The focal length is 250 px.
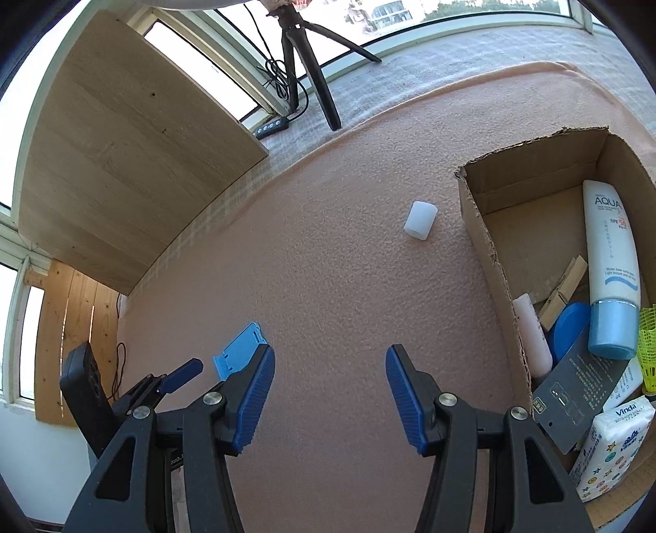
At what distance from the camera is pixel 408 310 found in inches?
7.24

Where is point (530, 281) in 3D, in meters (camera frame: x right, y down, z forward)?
(0.142, -0.002, 0.137)

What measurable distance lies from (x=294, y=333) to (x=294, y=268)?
65 mm

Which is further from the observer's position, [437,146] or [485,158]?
[437,146]

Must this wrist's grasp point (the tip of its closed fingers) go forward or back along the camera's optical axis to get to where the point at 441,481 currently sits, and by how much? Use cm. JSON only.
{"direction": "back", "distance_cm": 8.8}

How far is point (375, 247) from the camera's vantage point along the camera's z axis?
0.21m

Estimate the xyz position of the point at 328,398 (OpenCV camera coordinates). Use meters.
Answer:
(0.000, 0.095, 0.195)

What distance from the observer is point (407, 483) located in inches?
5.60

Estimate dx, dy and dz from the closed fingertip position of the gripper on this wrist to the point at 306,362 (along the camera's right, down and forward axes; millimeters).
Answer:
(-21, 32, 85)

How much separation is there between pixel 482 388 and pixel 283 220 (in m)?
0.25

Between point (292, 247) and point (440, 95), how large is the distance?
0.846 ft

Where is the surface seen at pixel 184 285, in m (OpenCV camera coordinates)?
(-0.232, 0.002, 0.358)

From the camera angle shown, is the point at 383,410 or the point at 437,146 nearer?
the point at 383,410

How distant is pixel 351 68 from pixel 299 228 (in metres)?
0.32

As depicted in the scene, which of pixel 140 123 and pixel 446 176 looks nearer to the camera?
pixel 446 176

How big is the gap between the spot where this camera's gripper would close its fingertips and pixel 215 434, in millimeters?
77

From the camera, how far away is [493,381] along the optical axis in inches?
5.45

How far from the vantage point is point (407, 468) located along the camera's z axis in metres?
0.15

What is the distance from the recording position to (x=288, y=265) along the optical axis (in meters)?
0.25

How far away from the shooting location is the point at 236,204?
13.52 inches

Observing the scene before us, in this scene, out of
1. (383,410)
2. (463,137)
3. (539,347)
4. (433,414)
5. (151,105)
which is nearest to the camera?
(433,414)

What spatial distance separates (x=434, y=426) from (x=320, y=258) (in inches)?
7.46

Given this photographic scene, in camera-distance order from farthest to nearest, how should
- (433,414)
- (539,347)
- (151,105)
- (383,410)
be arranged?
(151,105) > (383,410) > (539,347) > (433,414)

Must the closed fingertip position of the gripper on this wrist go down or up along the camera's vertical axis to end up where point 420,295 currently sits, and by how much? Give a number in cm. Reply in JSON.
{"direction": "up", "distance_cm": 2.8}

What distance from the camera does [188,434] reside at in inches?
2.17

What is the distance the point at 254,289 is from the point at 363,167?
0.573 feet

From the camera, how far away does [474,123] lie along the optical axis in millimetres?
190
